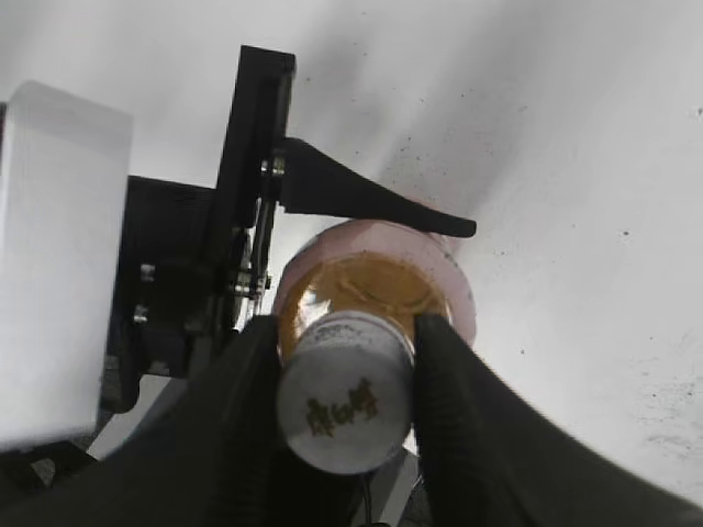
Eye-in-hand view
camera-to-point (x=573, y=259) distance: 31 cm
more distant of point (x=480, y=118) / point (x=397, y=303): point (x=480, y=118)
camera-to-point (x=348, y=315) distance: 12 cm
